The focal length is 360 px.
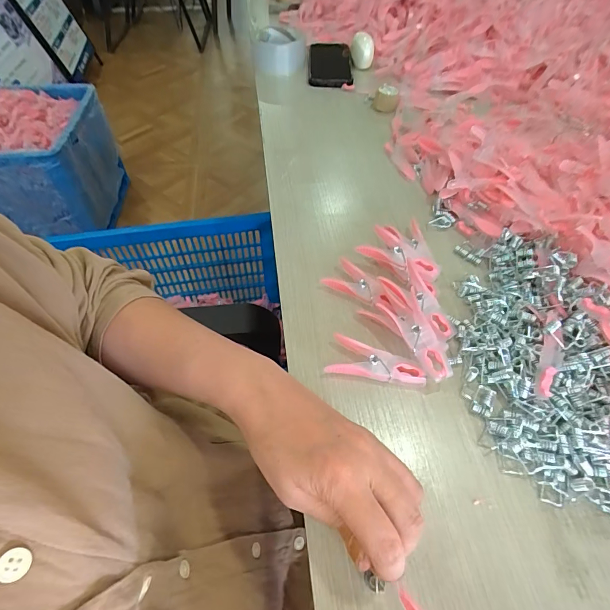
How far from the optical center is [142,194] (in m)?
1.325

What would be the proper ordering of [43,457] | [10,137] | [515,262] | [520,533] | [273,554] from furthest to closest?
[10,137], [515,262], [273,554], [520,533], [43,457]

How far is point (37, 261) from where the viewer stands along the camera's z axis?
23.6cm

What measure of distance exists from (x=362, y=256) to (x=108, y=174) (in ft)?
3.860

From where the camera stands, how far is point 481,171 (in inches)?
16.62

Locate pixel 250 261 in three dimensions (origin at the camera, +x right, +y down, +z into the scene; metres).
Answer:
(-0.146, -0.114, 0.969)

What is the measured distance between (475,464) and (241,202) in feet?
4.254

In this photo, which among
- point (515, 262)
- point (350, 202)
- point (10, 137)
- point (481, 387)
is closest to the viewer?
point (481, 387)

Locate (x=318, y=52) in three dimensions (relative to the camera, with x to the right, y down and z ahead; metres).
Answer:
(0.022, -0.419, 0.614)

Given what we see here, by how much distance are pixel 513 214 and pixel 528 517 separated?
10.71 inches

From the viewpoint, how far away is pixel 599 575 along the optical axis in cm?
22.4

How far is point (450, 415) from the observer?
28.2 cm

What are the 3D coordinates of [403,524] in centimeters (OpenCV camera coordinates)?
(5.2, 11.6, 19.3)

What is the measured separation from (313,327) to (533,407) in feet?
0.591

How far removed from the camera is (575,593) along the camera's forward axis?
0.218m

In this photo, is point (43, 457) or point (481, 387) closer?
point (43, 457)

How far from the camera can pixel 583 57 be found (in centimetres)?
60.9

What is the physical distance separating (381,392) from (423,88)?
0.518 metres

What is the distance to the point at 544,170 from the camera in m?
0.427

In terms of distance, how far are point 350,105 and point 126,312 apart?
0.464 metres

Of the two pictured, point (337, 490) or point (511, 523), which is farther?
point (511, 523)

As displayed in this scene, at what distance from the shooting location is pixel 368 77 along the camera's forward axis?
593 mm

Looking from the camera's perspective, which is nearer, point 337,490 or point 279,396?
point 337,490
